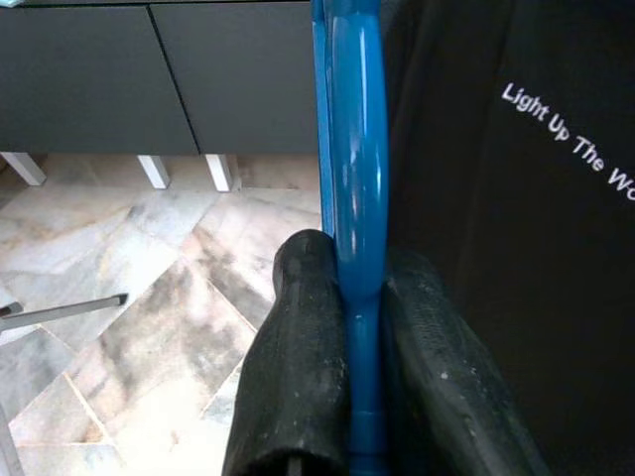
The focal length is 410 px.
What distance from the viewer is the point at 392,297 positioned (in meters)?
0.071

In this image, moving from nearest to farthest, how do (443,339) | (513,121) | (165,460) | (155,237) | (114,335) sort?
(443,339) → (513,121) → (165,460) → (114,335) → (155,237)

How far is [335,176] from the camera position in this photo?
70 mm

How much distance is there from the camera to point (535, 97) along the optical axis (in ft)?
0.755

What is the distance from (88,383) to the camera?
2.697 ft

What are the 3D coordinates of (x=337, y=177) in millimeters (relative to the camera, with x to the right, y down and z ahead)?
(3, -11, 70)

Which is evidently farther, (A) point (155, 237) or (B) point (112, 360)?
(A) point (155, 237)

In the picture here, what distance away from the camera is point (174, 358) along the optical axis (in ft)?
2.773

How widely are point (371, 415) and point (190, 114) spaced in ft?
2.816

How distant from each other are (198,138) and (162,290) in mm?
366

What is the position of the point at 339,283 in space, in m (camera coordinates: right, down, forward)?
(0.003, 0.008, 0.074)

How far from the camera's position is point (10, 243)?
106.7cm

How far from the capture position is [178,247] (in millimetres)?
1028

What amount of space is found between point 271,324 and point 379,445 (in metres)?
0.028

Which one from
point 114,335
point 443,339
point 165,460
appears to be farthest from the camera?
point 114,335

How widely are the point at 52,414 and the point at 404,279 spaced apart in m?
0.960

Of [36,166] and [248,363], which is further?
[36,166]

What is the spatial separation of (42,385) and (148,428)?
26.1cm

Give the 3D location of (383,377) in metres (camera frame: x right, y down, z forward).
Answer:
(0.011, 0.024, 0.071)

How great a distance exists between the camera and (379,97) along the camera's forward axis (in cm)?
6.9

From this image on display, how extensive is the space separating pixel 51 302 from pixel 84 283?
3.26 inches

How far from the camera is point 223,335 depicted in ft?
2.858

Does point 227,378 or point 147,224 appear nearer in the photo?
point 227,378
